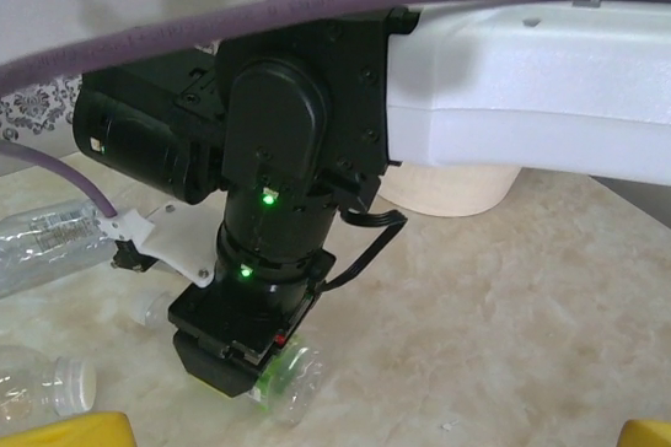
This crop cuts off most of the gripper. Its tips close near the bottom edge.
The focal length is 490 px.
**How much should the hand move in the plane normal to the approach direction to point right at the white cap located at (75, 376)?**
20.7 cm left / 14.3 cm down.

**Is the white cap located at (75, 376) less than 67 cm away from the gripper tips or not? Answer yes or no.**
Yes.

